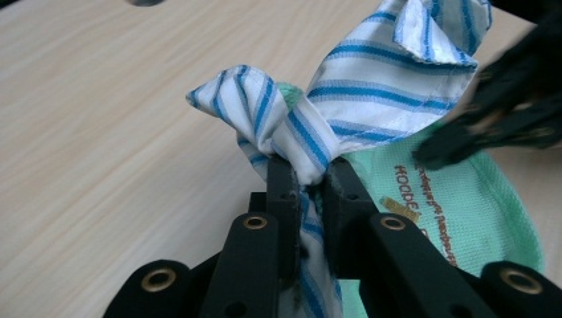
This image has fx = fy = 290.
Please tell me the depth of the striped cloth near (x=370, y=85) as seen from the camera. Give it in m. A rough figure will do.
Maybe 0.10 m.
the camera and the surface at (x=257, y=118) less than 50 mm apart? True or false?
false
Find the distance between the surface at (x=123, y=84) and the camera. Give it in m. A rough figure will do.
Maybe 0.26 m.
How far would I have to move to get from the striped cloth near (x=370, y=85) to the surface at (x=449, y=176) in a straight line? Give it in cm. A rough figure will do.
The distance is about 16 cm.
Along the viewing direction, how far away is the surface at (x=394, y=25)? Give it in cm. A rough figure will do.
It's 9 cm away.
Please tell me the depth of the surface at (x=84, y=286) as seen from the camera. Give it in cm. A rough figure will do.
Maybe 18 cm.
